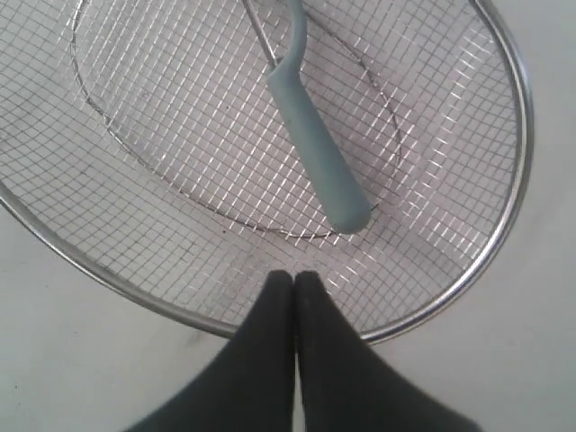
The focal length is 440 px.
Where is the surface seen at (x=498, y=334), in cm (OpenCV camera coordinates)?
(12.2, 7.9, 25.8)

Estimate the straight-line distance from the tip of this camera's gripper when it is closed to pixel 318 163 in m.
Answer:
0.127

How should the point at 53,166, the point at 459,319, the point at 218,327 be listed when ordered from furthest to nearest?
1. the point at 53,166
2. the point at 459,319
3. the point at 218,327

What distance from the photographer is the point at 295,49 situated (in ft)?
0.783

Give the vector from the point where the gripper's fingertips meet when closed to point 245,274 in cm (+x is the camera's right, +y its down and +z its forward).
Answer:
(-2.7, 1.4, 15.3)

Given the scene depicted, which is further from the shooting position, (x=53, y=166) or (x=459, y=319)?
(x=53, y=166)

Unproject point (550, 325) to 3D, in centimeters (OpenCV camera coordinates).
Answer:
(14.9, 7.3, 25.4)

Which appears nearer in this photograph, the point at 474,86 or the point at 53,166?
the point at 474,86

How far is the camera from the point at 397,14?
0.805ft

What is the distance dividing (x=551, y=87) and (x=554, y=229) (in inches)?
3.04

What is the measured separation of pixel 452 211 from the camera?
255 millimetres

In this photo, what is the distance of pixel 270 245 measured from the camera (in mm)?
268

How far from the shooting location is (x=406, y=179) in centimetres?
25.5

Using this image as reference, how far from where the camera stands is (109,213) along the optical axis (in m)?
0.281

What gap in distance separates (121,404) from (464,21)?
0.312m

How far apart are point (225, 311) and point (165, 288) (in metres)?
0.041

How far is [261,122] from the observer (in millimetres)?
261

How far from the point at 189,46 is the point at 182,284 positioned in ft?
0.476

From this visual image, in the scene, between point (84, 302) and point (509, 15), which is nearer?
point (509, 15)

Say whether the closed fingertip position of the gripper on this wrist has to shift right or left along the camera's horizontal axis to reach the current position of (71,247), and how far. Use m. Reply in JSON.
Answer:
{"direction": "left", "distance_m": 0.108}

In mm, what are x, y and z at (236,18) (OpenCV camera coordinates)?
(-29, -103, 258)

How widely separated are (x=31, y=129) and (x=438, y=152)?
24.6 cm

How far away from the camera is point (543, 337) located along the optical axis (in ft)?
0.836

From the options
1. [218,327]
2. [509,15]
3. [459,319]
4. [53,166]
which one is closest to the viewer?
[218,327]

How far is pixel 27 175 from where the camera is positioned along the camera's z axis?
285 mm

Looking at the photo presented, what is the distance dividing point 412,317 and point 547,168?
0.393 feet

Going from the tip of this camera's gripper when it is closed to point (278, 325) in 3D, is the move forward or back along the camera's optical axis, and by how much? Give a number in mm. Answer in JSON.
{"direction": "back", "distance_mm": 31}
